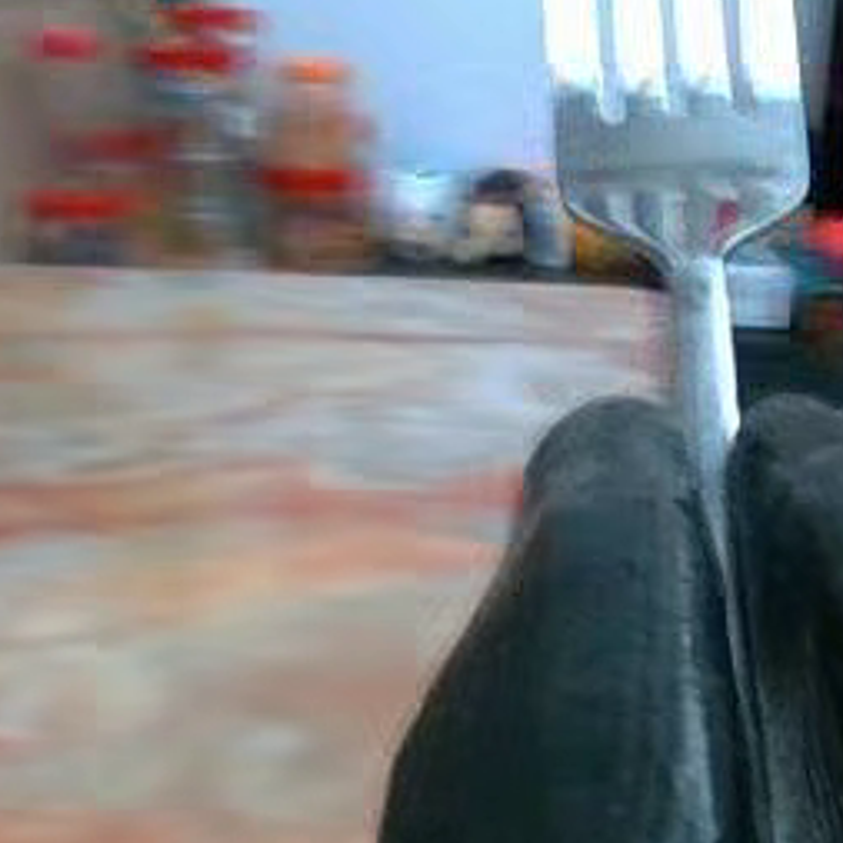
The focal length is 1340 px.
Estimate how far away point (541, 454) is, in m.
0.093
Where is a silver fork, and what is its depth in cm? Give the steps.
Position in the image: (681, 151)
Edge pixels: (558, 174), (803, 152)
Size in pixels = √((803 − 558)² + (174 − 152)²) = 246 px
Real size ≈ 2.3 cm
Depth = focal length × real size ÷ size in pixels = 1340 × 2.3 ÷ 246 = 12.5 cm
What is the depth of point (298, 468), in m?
0.526
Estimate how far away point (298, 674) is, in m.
0.367
